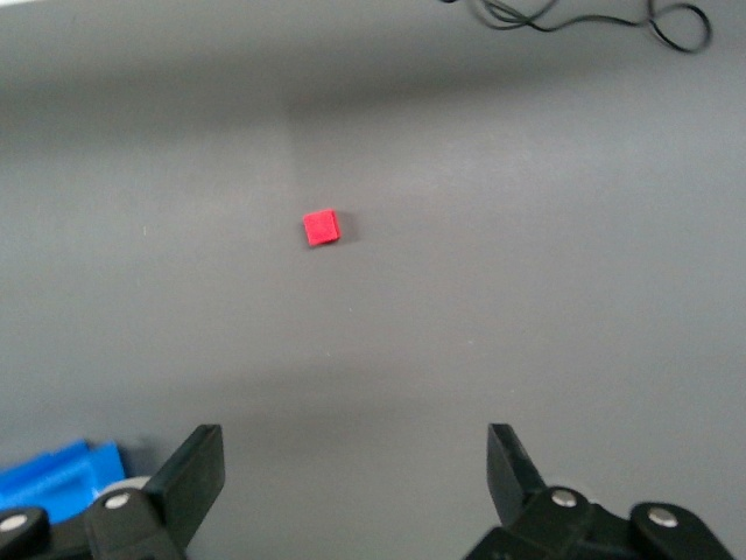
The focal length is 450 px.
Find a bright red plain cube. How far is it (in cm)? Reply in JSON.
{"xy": [322, 228], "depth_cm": 56.6}
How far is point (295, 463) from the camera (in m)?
0.62
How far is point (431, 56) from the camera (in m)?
0.56
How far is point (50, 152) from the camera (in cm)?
59.7
